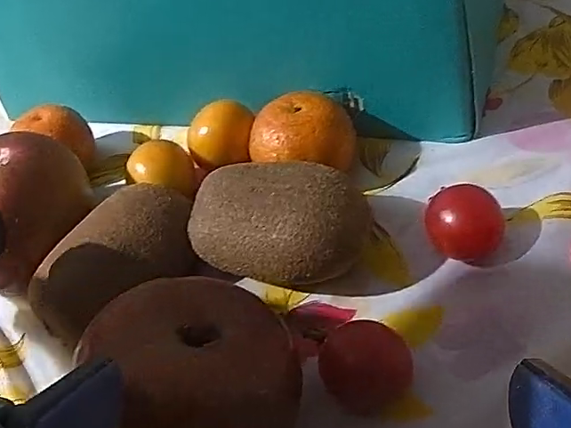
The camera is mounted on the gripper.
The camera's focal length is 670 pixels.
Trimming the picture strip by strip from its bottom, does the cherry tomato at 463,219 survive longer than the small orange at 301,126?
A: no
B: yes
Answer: A: no
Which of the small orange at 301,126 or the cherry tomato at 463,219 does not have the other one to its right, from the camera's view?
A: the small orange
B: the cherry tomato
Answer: B: the cherry tomato
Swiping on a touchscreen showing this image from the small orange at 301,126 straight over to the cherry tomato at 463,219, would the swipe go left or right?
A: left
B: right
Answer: B: right
